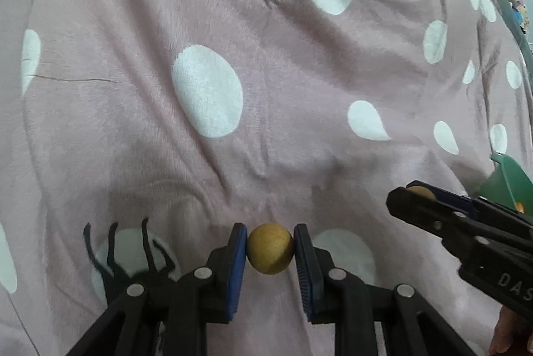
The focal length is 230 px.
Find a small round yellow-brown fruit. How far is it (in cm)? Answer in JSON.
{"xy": [270, 247], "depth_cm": 10.5}
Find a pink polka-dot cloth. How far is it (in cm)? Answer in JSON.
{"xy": [272, 98], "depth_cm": 19.6}
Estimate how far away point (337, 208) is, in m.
0.210
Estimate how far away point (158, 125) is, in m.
0.141
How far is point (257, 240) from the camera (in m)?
0.108
